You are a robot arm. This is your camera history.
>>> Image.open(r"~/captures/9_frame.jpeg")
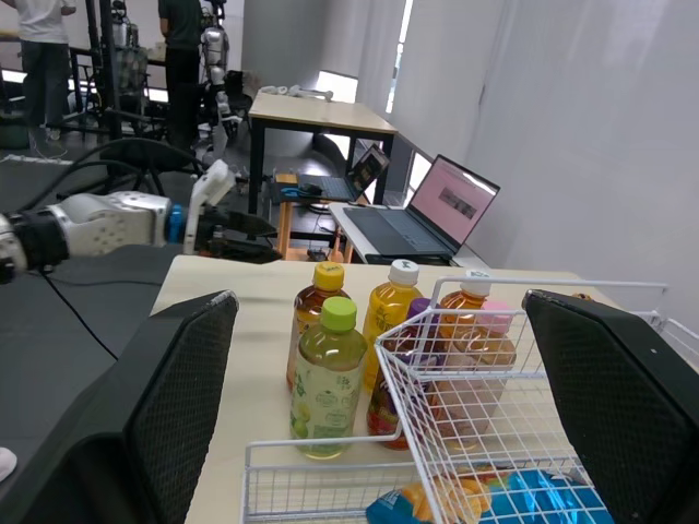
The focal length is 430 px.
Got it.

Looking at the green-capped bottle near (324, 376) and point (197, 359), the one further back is the green-capped bottle near (324, 376).
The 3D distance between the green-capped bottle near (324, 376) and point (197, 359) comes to 0.303m.
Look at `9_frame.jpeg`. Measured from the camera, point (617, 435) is 0.071m away.
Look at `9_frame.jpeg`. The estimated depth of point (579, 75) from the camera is 1.020m.
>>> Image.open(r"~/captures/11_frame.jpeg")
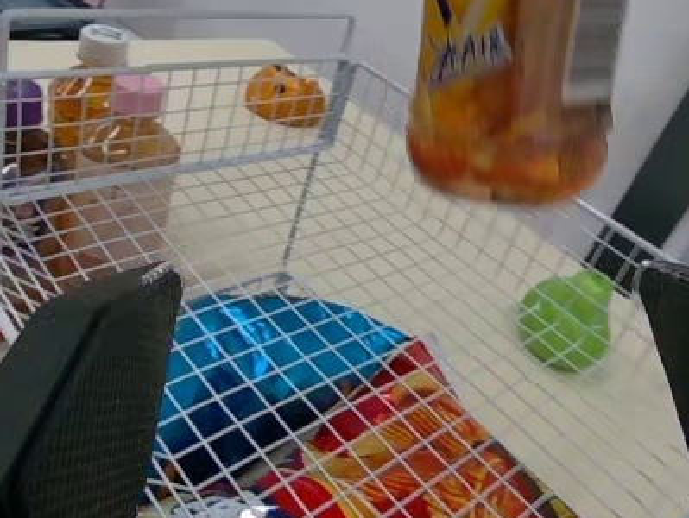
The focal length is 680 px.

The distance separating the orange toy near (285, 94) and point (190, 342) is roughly 0.456m.
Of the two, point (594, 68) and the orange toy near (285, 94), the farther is the orange toy near (285, 94).
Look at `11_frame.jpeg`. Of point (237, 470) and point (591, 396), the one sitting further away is point (591, 396).
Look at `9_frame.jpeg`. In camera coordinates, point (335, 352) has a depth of 0.368m.
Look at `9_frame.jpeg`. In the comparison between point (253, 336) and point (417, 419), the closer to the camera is point (417, 419).
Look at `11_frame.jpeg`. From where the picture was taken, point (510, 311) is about 0.577m away.
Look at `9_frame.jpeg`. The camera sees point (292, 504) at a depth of 0.362m.
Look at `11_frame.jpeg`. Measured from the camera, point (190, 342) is 0.314m away.
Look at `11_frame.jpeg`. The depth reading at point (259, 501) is 0.285m.
